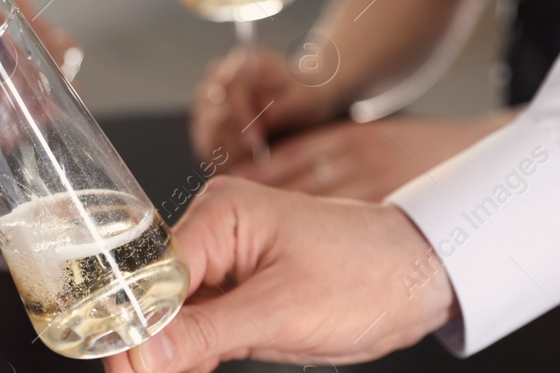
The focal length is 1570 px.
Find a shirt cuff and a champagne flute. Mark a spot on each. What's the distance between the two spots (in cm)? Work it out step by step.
Shirt cuff: at (508, 231), depth ≈ 61.5 cm
Champagne flute: at (100, 279), depth ≈ 53.4 cm
Difference in the image plane ≈ 15.7 cm
Depth difference = 61.5 - 53.4 = 8.1 cm
Total distance = sqrt(difference in the image plane^2 + depth difference^2) = sqrt(15.7^2 + 8.1^2) = 17.7 cm
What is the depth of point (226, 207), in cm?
60.2
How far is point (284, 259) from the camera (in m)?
0.597
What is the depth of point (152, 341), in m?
0.563
